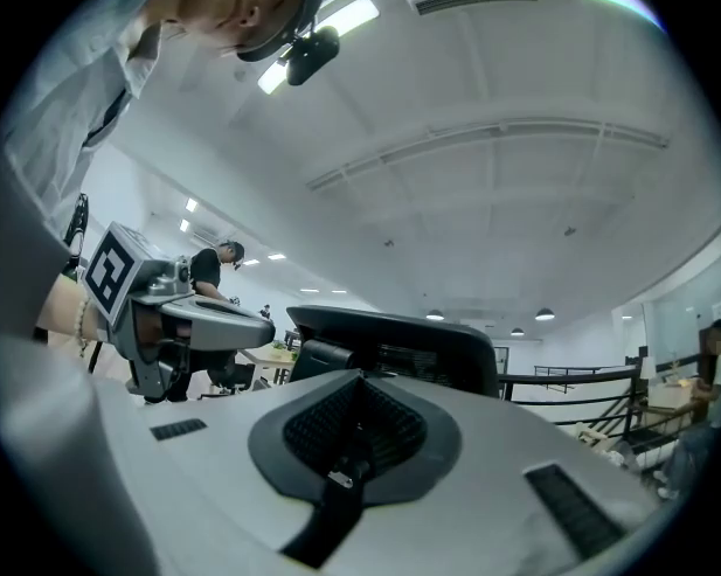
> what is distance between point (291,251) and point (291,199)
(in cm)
About 84.0 centimeters
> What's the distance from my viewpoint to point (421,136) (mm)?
About 1570 millimeters
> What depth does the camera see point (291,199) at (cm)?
About 248.8 centimeters
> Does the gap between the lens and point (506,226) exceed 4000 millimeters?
No
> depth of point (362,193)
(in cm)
About 279.0 centimeters
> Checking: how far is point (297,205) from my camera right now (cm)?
About 257.5 centimeters
